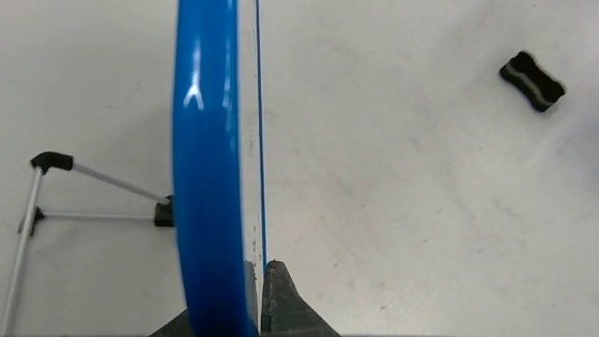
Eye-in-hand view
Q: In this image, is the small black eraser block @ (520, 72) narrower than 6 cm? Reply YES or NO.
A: YES
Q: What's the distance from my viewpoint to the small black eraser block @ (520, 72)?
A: 48.0 cm
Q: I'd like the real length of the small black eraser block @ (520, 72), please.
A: 6.9 cm
